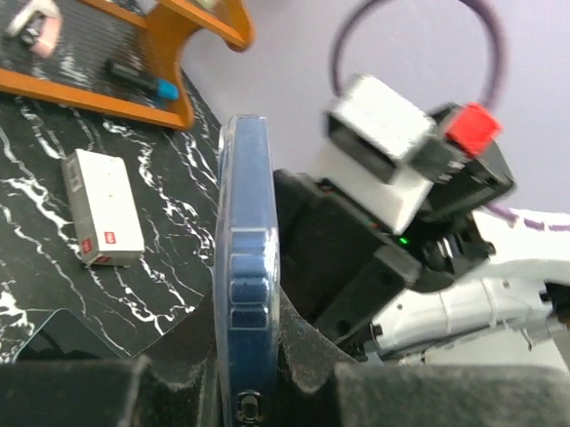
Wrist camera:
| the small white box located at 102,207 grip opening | 6.0 cm |
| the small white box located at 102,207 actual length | 11.8 cm |
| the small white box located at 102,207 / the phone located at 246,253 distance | 37.3 cm |
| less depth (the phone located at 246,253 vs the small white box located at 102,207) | the phone |
